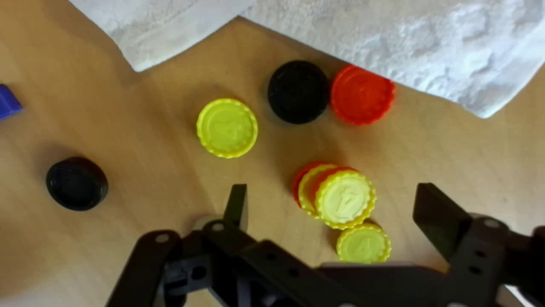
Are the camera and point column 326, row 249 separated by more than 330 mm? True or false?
False.
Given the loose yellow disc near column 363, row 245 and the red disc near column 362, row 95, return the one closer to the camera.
red disc
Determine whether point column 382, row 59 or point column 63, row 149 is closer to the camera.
point column 382, row 59
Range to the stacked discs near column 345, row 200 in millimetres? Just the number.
159
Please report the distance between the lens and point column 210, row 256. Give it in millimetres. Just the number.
112
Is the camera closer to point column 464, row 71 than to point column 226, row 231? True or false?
False.
